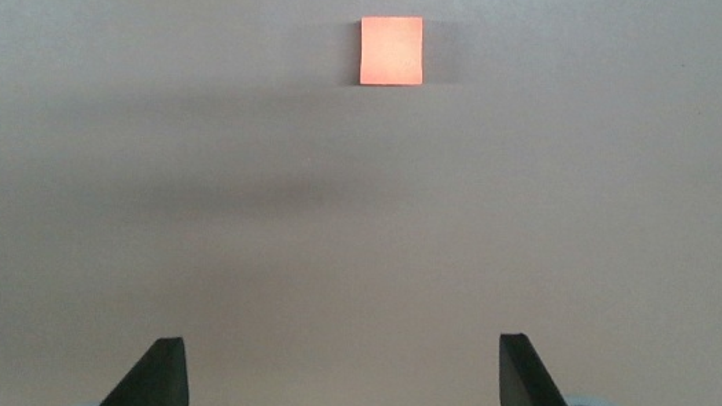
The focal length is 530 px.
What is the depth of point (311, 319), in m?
0.63
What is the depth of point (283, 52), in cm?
55.8
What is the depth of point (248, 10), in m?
0.55
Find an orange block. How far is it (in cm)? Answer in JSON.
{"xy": [392, 37], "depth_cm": 51.6}
